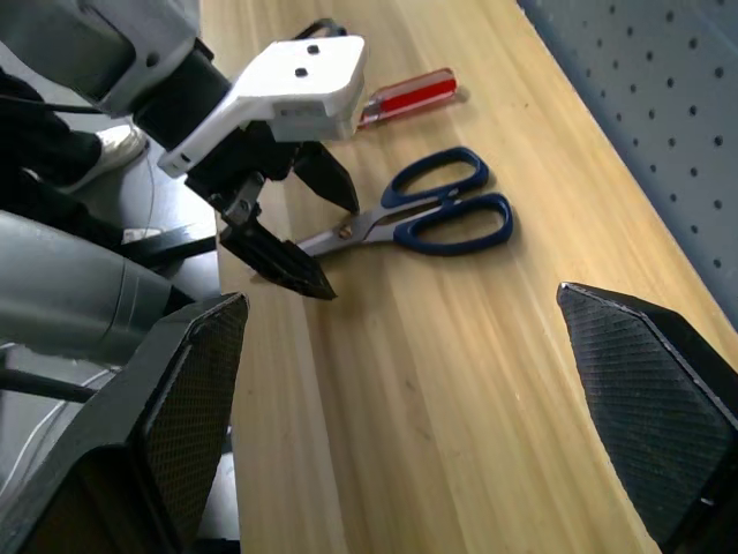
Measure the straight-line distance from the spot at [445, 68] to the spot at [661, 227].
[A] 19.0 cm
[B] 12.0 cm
A
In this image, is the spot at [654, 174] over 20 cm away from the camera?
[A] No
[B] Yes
B
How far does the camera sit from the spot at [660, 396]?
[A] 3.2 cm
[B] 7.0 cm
B
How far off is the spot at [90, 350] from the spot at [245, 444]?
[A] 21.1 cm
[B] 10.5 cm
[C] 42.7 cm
A
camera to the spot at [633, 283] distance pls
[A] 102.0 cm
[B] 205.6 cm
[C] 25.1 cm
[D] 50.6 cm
C
